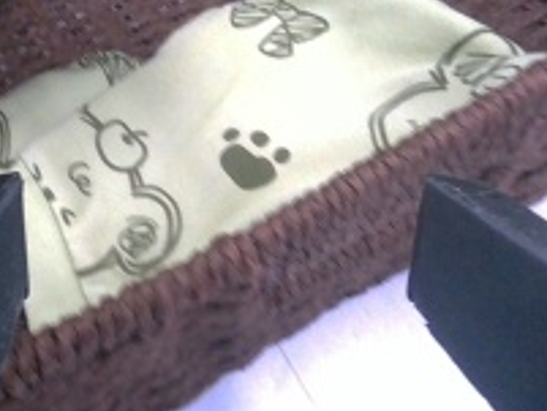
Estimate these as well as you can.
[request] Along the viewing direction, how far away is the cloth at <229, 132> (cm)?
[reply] 23.7 cm
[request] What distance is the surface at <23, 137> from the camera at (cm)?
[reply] 21.9 cm
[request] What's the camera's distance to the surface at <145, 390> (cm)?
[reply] 16.9 cm
